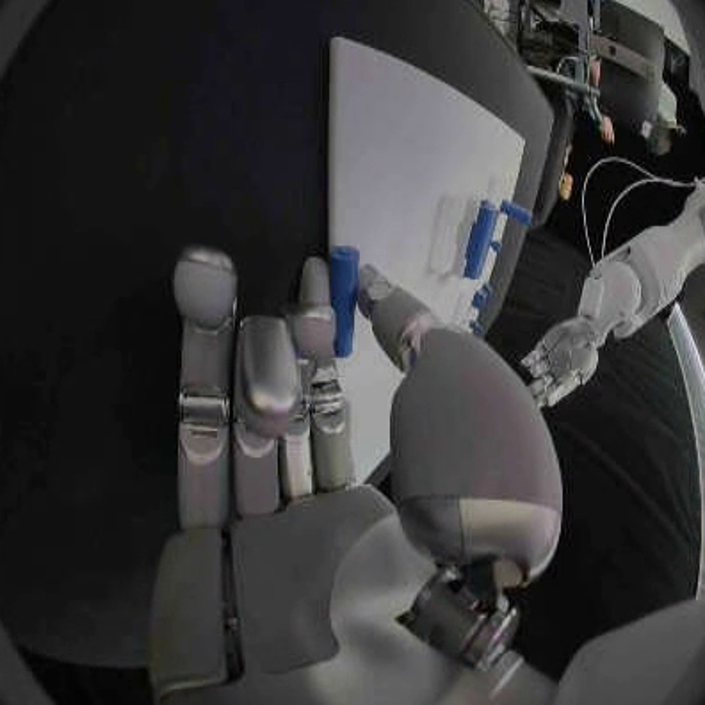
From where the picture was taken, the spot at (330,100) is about 3.1 in away.
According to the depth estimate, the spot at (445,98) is 4.6 in from the camera.
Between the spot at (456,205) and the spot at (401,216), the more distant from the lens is the spot at (456,205).
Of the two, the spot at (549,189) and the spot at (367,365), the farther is the spot at (549,189).
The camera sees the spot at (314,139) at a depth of 3.4 in.
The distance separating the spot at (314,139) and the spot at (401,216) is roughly 2.9 in.
